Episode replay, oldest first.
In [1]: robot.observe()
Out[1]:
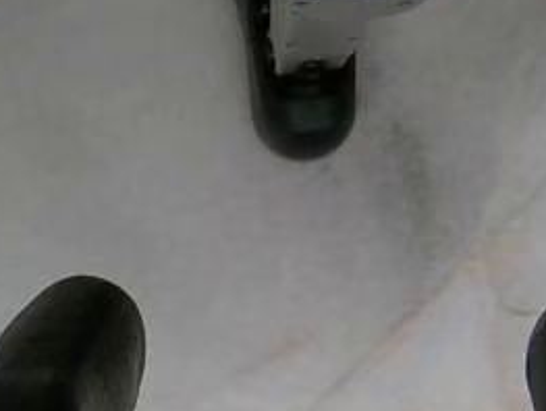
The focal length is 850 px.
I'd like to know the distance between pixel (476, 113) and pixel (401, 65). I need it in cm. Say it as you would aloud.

Five centimetres

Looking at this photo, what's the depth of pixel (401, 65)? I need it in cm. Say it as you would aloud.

Fifty centimetres

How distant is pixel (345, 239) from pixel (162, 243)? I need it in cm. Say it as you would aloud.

Eleven centimetres

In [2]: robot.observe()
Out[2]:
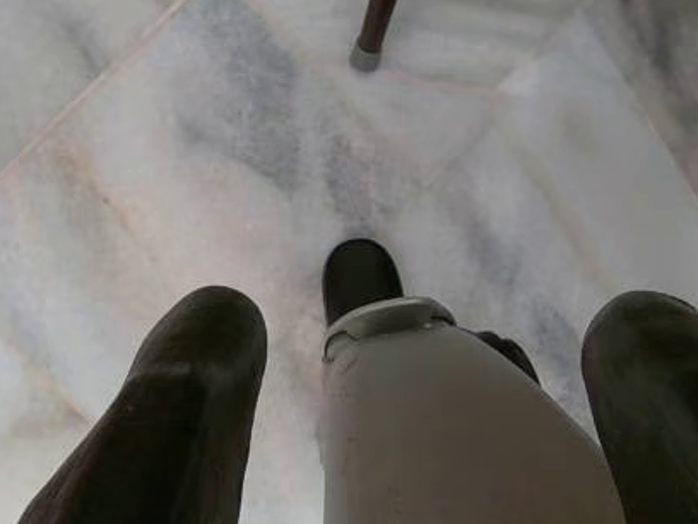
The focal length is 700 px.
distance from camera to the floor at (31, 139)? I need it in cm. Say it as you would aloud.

Sixty-two centimetres

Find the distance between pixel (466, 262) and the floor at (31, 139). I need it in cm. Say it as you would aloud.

Thirty-nine centimetres

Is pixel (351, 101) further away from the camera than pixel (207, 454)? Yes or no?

Yes

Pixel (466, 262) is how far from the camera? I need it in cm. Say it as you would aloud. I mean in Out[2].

Sixty-three centimetres

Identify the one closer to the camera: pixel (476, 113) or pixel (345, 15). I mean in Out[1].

Pixel (345, 15)

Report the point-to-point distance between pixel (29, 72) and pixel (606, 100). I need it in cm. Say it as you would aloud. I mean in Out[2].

Fifty-one centimetres

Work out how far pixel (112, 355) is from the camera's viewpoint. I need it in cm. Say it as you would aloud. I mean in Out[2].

Sixty-two centimetres

